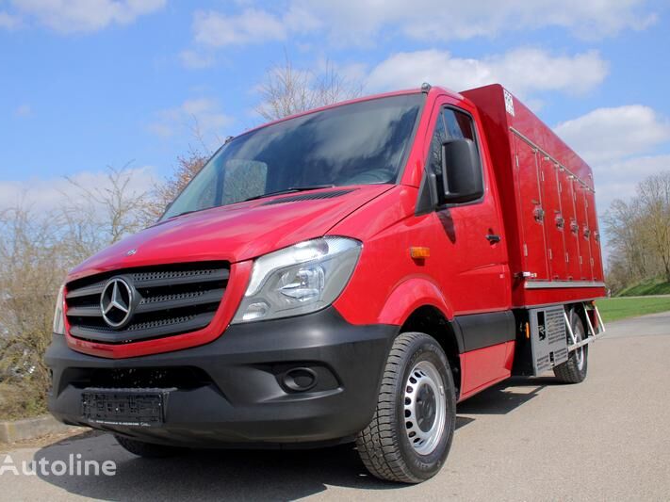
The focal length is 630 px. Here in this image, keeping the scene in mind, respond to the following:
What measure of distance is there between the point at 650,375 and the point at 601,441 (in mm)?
3863

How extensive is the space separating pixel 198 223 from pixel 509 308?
2.84 metres

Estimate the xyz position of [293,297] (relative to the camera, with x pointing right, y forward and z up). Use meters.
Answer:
(-0.21, 3.15, -0.23)

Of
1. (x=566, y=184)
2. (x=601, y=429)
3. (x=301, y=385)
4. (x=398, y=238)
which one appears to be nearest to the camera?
(x=301, y=385)

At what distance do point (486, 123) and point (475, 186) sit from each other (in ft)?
5.67

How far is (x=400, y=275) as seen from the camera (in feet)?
12.1

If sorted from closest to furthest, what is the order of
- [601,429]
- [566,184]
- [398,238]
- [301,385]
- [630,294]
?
[301,385]
[398,238]
[601,429]
[566,184]
[630,294]

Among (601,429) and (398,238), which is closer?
(398,238)

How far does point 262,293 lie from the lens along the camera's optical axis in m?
3.14

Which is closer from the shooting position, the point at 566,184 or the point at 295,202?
the point at 295,202

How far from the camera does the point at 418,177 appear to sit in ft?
13.5

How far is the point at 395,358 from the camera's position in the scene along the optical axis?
355cm

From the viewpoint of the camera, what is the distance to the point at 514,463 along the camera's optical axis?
4.14 m

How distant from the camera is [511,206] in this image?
5525 mm

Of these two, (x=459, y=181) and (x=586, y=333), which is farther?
(x=586, y=333)

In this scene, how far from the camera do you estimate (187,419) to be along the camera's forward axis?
3.12 metres

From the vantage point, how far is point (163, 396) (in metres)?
3.19

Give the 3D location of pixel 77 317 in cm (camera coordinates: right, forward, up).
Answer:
(-153, 377, -40)

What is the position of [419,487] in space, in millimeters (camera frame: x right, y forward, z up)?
(495, 3684, -1381)

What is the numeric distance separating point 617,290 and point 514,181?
75827 millimetres

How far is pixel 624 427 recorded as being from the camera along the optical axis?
5.10 metres

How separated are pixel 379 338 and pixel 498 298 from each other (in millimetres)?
2110

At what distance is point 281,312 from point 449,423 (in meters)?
1.57
